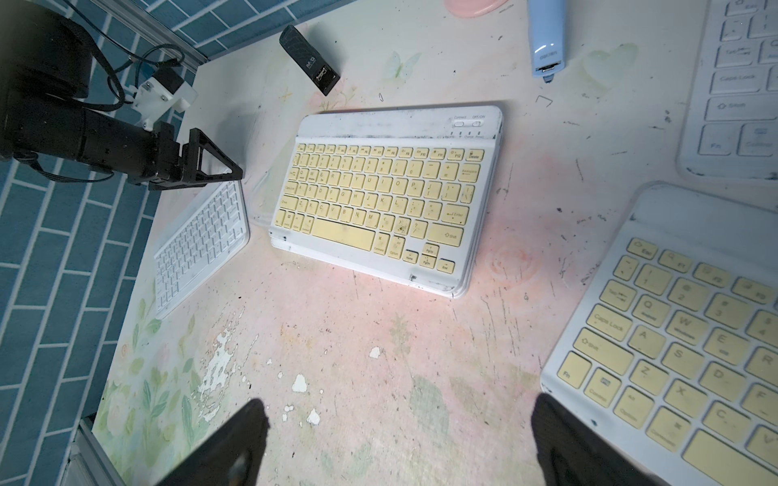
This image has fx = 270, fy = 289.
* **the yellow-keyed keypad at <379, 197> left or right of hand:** left
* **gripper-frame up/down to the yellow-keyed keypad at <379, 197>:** up: 1 cm
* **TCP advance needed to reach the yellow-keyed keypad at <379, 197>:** 20 cm
